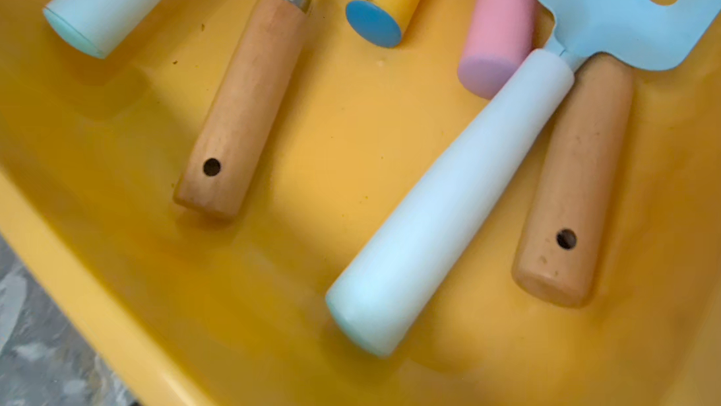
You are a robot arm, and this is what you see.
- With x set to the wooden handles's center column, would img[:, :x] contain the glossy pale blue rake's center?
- No
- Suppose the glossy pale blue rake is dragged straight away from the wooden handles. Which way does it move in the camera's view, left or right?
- Right
